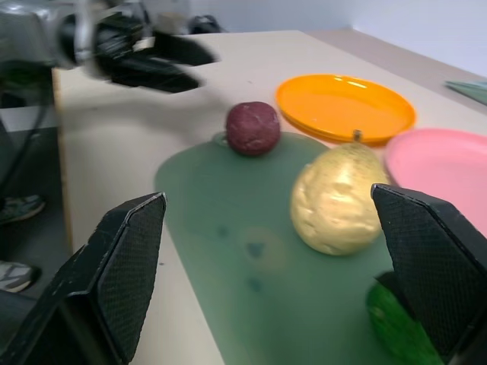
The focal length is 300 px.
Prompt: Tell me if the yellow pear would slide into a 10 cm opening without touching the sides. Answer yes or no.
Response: Yes.

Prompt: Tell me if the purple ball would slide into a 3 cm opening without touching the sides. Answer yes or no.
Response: No.

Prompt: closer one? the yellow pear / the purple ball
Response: The yellow pear.

